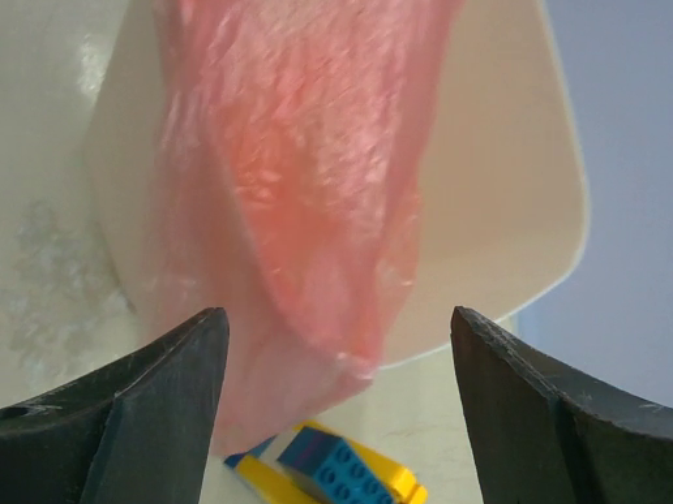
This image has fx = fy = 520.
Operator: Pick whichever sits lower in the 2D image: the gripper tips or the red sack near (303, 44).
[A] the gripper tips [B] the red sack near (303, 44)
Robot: A
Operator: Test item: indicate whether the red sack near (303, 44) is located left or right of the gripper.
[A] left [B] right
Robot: A
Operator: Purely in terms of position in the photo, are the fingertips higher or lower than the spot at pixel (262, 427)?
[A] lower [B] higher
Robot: B
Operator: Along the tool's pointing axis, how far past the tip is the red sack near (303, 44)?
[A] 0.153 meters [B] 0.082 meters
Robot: B
